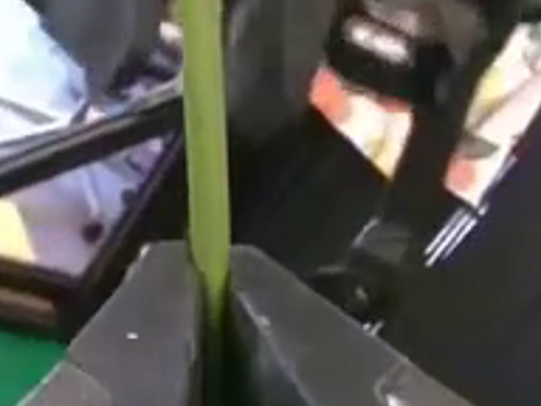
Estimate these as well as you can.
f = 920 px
| the point at (322, 370)-the point at (480, 241) closer to camera | the point at (322, 370) |
| camera range to the point at (525, 359) | 89.1 inches |
| the point at (187, 283) or the point at (52, 342) farther away | the point at (52, 342) |
